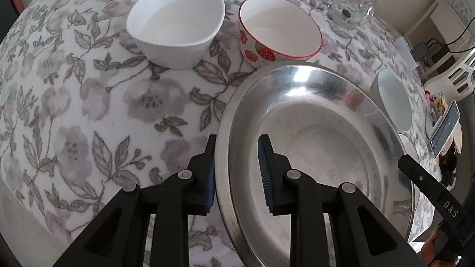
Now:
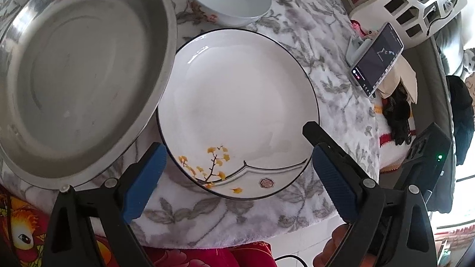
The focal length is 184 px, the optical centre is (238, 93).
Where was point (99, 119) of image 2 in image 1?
hidden
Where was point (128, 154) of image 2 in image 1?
hidden
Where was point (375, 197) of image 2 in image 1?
on the gripper
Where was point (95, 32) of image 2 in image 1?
[334, 146]
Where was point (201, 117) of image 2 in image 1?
hidden
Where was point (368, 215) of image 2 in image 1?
on the gripper
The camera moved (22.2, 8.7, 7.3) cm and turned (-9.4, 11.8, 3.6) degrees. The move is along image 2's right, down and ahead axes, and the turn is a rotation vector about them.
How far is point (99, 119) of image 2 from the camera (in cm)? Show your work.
Same point in image 1: hidden, so can't triangulate
Estimated depth ≈ 12.3 cm
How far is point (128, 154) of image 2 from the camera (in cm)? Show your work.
Same point in image 1: hidden, so can't triangulate
Estimated depth ≈ 14.7 cm
